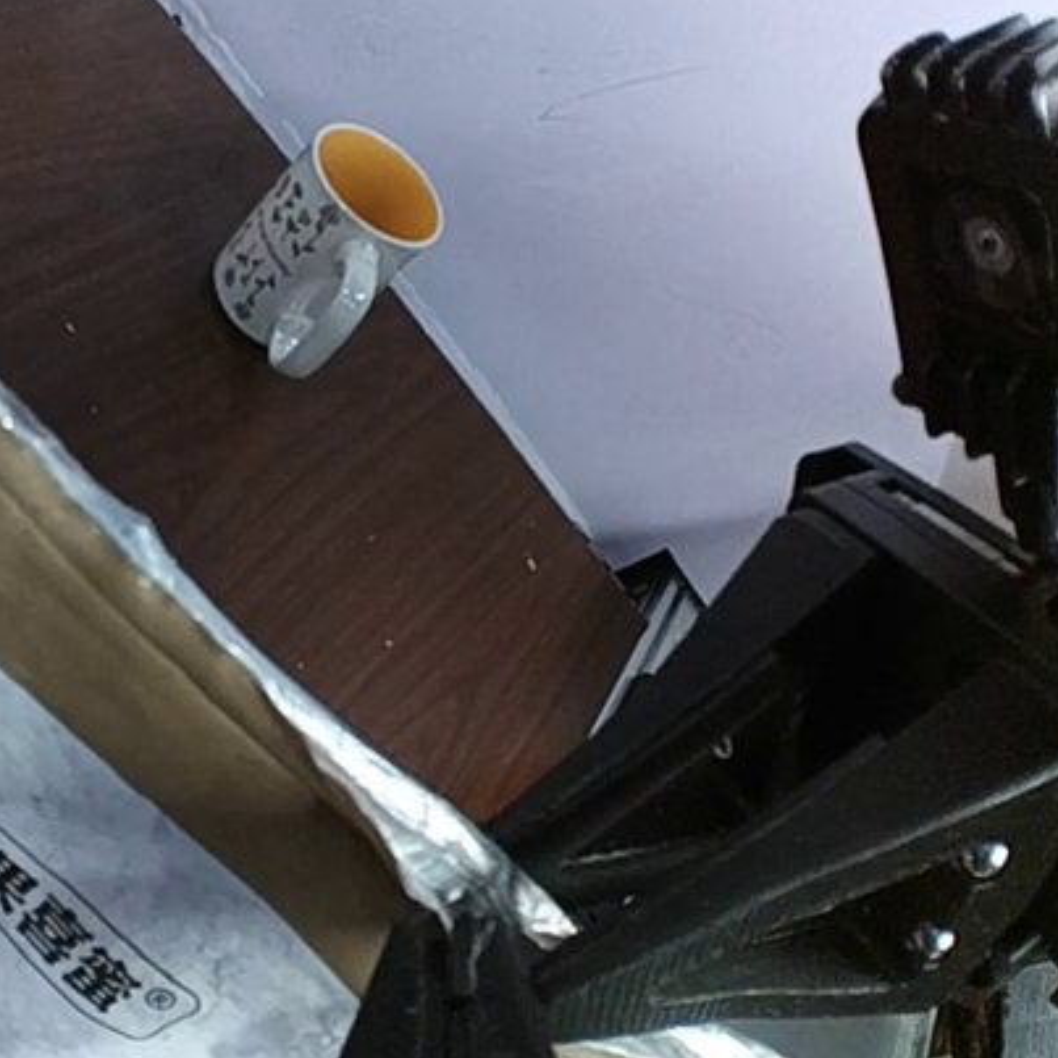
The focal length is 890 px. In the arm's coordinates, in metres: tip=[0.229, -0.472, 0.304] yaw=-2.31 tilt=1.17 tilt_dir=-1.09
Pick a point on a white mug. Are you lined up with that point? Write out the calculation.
White mug: pixel (318, 295)
Going straight down, the gripper lands at: (345, 968)
Error right in the image ≈ 0.075 m (measured in the arm's xy plane; from this camera angle, the point appears left of the landing spot)
Error up in the image ≈ 0.343 m
Image right, in the arm's axes = (cos(yaw), sin(yaw)) = (cos(-2.31), sin(-2.31)) = (-0.674, -0.739)
Image up, in the arm's axes = (-sin(yaw), cos(yaw)) = (0.739, -0.674)
Move = error right * image right + error up * image up = 0.075 * (-0.674, -0.739) + 0.343 * (0.739, -0.674) = (0.203, -0.287) m
Goal = tip + move = (0.229, -0.472) + (0.203, -0.287) = (0.432, -0.759) m
Distance to move = sqrt(0.203^2 + (-0.287)^2) = 0.352 m
Lined up (within 0.02 m)? 0.352 >= 0.02, so no
